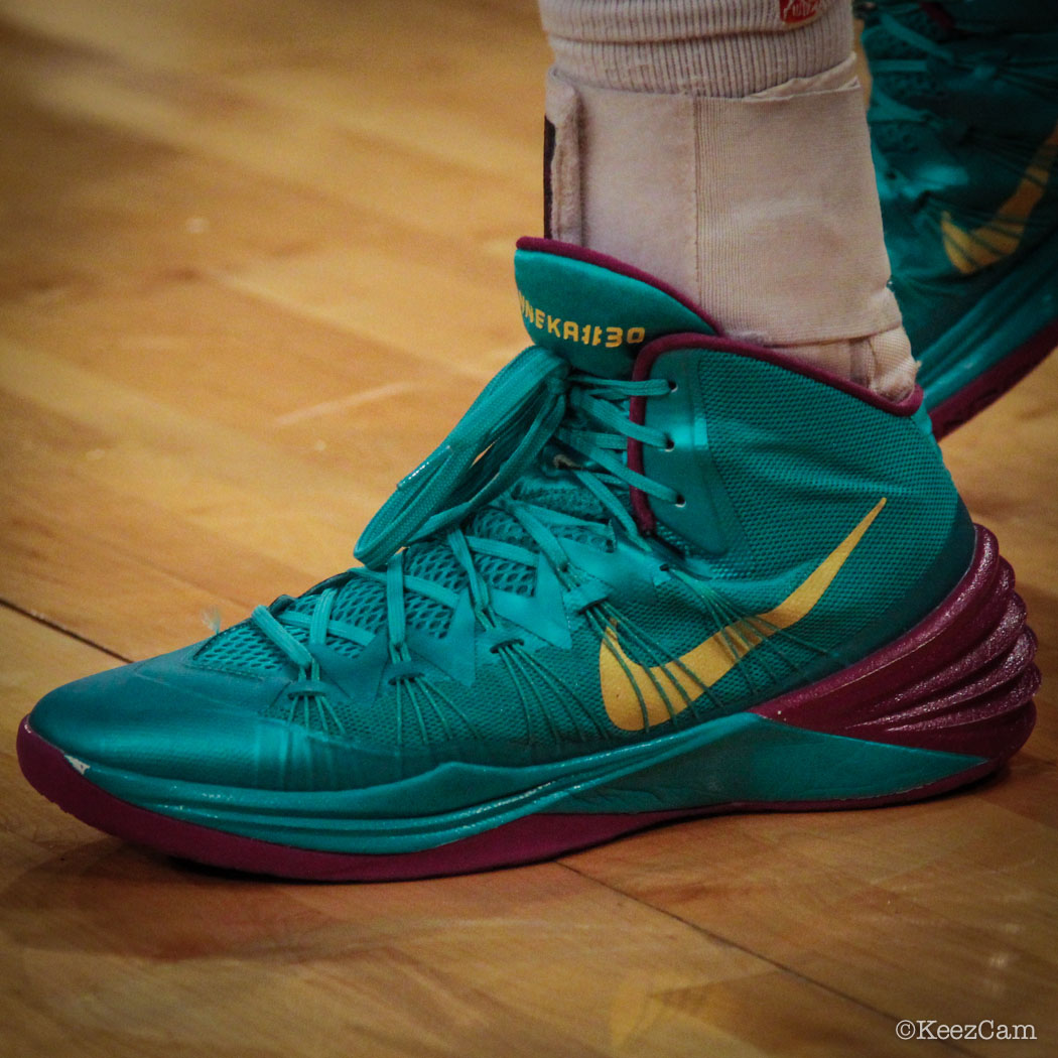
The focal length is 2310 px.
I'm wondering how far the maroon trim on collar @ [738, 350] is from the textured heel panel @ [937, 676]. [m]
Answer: 0.121 metres
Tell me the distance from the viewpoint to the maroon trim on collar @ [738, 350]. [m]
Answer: 0.656 metres
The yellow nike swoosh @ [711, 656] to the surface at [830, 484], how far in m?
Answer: 0.061 metres
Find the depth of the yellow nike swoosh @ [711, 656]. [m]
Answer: 0.676 metres
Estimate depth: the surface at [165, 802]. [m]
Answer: 0.654 metres
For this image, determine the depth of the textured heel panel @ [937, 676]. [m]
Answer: 0.693 metres
